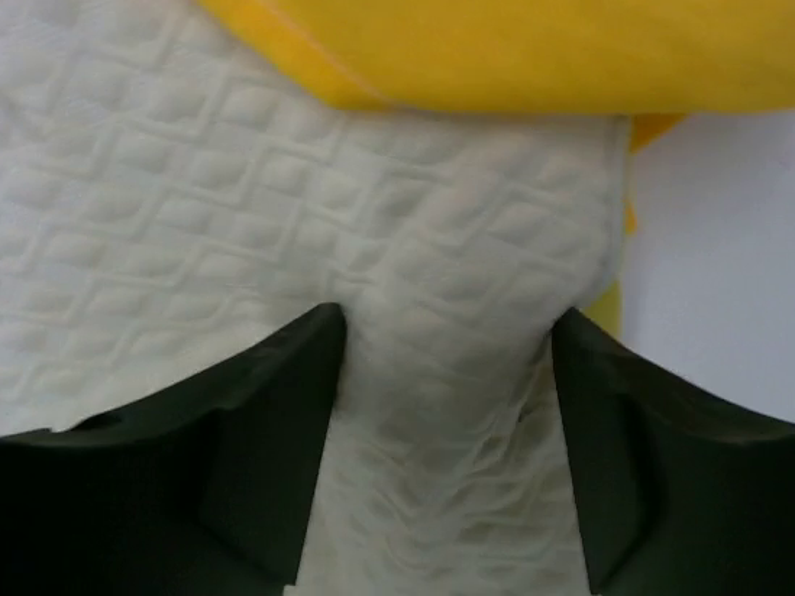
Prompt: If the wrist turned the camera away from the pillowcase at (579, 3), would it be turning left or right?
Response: left

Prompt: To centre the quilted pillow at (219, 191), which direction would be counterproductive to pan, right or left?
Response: right

